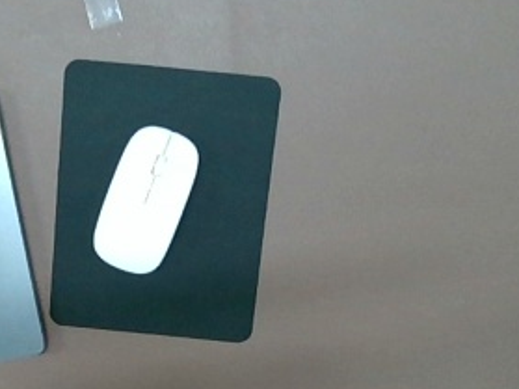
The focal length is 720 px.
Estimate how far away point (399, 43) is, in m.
0.531
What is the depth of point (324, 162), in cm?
55.2
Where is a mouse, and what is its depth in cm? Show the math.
Pixel: (153, 179)
Endpoints: (120, 269), (170, 131)
Size in pixels = sqrt((170 - 120)^2 + (269 - 131)^2) = 147 px
True size ≈ 11.3 cm
Depth = focal length * true size / size in pixels = 720 * 11.3 / 147 = 55.3 cm
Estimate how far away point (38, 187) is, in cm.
56.0
